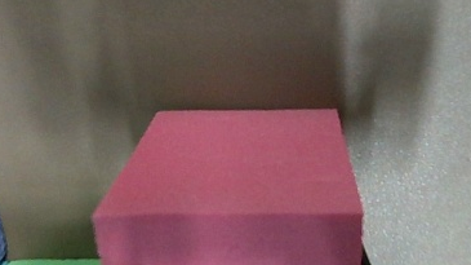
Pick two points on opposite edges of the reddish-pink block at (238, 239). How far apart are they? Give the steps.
True size ≈ 5.7 cm
Endpoints: (97, 239), (360, 239)
Size in pixels = 360 - 97 = 263 px
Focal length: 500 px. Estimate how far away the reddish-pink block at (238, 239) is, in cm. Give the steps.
Depth = focal length * true size / size in pixels = 500 * 5.7 / 263 = 10.8 cm
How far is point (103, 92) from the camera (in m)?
0.17
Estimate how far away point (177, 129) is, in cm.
15.2
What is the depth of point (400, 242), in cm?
17.8
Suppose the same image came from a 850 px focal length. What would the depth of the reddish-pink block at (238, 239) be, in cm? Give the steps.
Depth = focal length * true size / size in pixels = 850 * 5.7 / 263 = 18.4 cm
